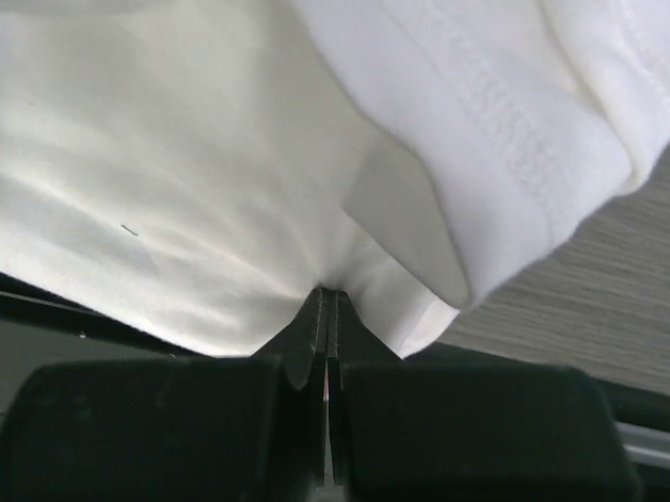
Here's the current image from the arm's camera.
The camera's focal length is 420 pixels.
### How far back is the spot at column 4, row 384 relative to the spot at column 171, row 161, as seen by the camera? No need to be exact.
6cm

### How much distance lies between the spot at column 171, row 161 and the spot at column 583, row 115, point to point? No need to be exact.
11cm

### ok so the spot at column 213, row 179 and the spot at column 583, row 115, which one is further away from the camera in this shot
the spot at column 213, row 179

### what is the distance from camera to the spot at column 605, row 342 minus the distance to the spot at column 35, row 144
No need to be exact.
5cm

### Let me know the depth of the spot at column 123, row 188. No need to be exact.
13cm

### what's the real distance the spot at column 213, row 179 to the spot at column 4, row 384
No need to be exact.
15cm

